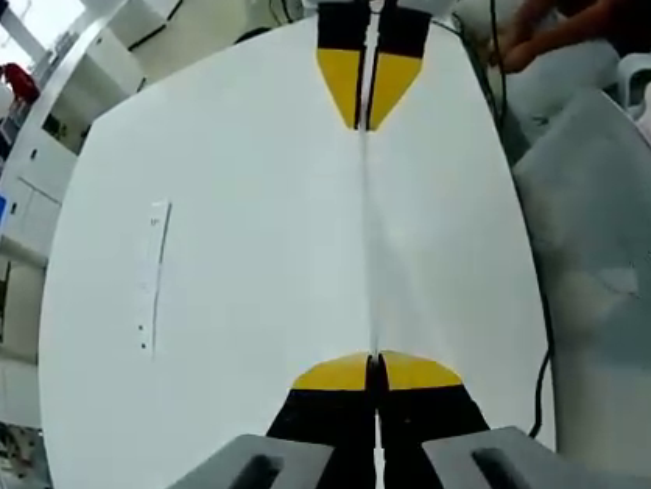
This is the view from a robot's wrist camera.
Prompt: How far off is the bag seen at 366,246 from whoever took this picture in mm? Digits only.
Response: 408

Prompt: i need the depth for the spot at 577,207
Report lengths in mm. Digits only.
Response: 278

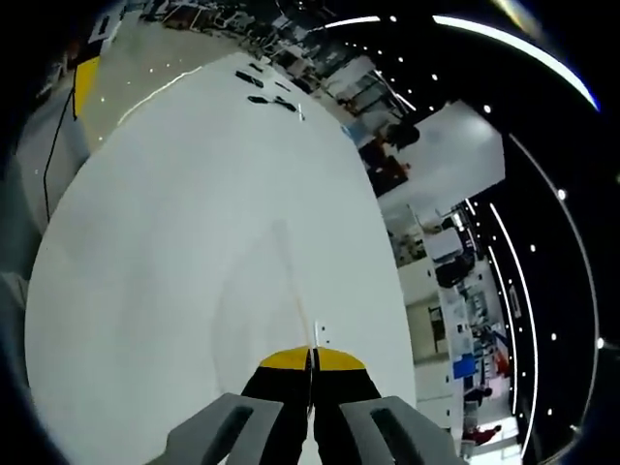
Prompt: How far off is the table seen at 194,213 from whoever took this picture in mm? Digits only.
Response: 330

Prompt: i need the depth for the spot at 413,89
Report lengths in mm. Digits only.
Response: 3615

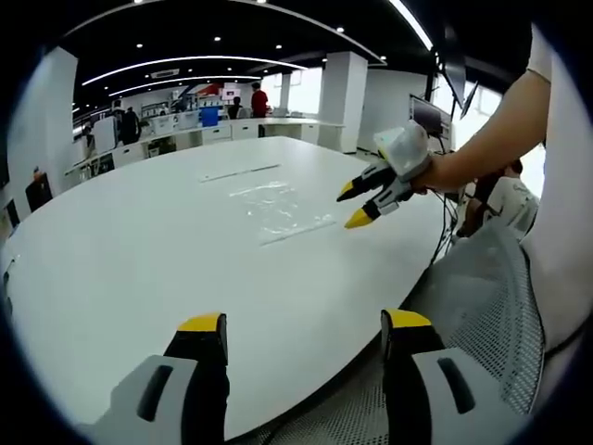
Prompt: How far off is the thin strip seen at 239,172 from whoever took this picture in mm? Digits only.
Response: 609

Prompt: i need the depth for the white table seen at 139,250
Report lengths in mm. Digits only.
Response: 265

